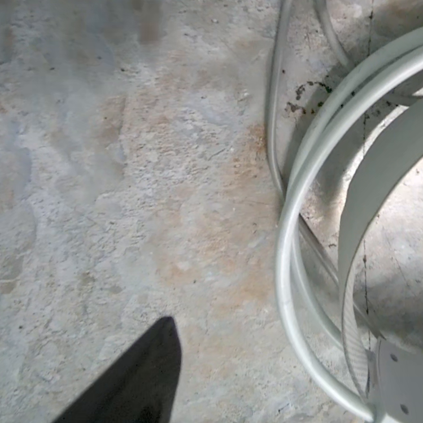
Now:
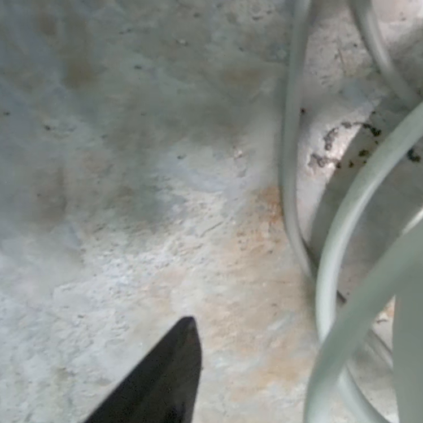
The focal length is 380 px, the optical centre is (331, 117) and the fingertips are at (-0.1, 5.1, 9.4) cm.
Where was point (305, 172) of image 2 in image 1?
[282, 115]
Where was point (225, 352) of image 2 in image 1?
[214, 266]
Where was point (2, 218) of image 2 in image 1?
[76, 134]
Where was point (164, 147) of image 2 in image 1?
[194, 89]
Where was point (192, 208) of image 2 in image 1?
[205, 136]
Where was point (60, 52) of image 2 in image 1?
[141, 21]
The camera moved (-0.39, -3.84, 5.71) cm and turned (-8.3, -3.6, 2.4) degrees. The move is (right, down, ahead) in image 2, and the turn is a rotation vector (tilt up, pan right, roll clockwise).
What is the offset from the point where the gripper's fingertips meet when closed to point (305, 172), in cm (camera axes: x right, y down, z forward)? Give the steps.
In image 1: (282, 115)
Lens distortion: small
Corrected for the turn = (282, 115) rotated by (8.3, 3.6, -2.4) degrees = (305, 61)
Parallax in y = 61 - 172 = -111 px
Pixels from centre = 61 - 117 = -56 px
Depth = (focal length × move down - pixels from centre × move ahead) / parallax = (380 × (-3.84) - (-56) × 5.71) / (-111) = (-1459.2 - (-319.76)) / (-111) = -1139.44 / (-111) = 10.3 cm
Right of the camera = (x - centre x) × depth / focal length = (305 - 331) × 10.3 / 380 = -0.7 cm
Down from the camera = (y - centre y) × depth / focal length = (172 - 117) × 10.3 / 380 = 1.5 cm
Offset = (right, down, depth) - fingertips = (-0.7, 1.5, 10.3) - (-0.1, 5.1, 9.4) = (-0.6, -3.6, 0.9) cm
If I closed now, would that point be between the fingertips? no
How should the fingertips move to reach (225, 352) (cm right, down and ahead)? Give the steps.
In image 1: (214, 266)
Lens distortion: small
Corrected for the turn = (214, 266) rotated by (8.3, 3.6, -2.4) degrees = (249, 208)
Parallax in y = 208 - 352 = -144 px
Pixels from centre = 208 - 117 = 91 px
Depth = (focal length × move down - pixels from centre × move ahead) / parallax = (380 × (-3.84) - 91 × 5.71) / (-144) = (-1459.2 - 519.61) / (-144) = -1978.81 / (-144) = 13.7 cm
Right of the camera ≈ -3.8 cm
Down from the camera ≈ 7.9 cm
Offset = (right, down, depth) - fingertips = (-3.8, 7.9, 13.7) - (-0.1, 5.1, 9.4) = (-3.7, 2.8, 4.3) cm
If I closed now, would that point be between the fingertips? no
